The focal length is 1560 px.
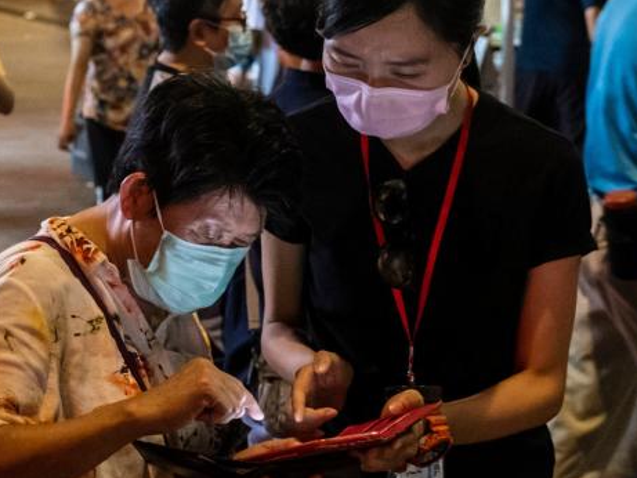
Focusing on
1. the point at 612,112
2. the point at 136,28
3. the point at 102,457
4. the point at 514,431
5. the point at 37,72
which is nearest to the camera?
the point at 102,457

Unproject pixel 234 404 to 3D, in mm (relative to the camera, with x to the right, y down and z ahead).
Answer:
(-119, 234, 2213)

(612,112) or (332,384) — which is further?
(612,112)

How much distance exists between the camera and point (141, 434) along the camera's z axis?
2.12m

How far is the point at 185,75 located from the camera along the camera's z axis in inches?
93.1

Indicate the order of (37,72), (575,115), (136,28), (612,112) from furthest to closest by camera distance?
1. (37,72)
2. (575,115)
3. (136,28)
4. (612,112)

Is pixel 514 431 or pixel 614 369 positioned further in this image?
pixel 614 369

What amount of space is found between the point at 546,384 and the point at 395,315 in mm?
283

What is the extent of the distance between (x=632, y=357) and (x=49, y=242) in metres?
3.14

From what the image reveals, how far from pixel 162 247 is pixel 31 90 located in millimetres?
13470

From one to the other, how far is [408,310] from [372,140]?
30 cm

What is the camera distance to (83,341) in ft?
7.35

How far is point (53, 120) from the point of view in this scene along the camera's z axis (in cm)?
1362

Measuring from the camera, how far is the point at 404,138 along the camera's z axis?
106 inches

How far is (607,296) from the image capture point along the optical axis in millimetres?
4845

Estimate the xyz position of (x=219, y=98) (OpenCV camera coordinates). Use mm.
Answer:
(-146, -205, 2281)

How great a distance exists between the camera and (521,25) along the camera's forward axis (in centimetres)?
941

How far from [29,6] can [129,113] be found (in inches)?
706

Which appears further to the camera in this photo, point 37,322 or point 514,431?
point 514,431

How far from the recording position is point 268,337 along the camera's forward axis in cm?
289

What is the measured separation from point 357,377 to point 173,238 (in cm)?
60

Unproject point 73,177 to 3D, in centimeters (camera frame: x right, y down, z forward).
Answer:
(-175, -44, 1115)

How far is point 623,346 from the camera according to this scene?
508 cm
